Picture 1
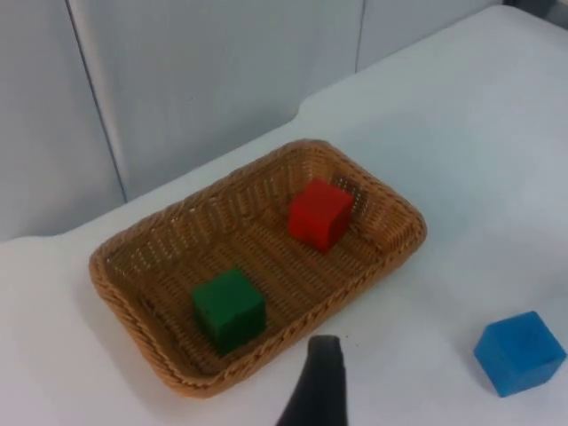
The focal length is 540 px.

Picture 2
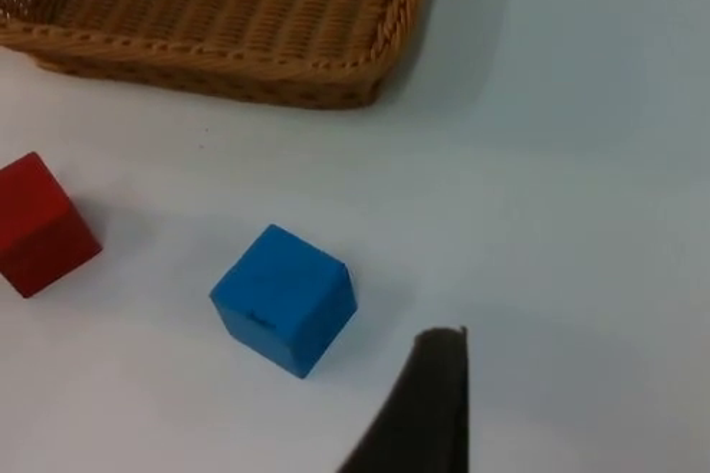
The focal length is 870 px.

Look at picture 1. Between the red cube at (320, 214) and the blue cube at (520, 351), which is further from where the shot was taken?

Comparing the blue cube at (520, 351) with the red cube at (320, 214), the object at greater depth is the red cube.

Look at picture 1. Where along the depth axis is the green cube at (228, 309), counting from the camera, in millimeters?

The z-distance from the camera to the green cube at (228, 309) is 472 mm.

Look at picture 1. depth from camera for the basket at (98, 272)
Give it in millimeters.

The estimated depth of the basket at (98, 272) from the camera is 495 mm.

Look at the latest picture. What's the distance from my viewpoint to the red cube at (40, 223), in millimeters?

In camera coordinates, the red cube at (40, 223) has a depth of 463 mm.

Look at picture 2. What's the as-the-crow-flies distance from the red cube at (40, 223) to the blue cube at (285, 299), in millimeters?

The blue cube at (285, 299) lies at a distance from the red cube at (40, 223) of about 141 mm.

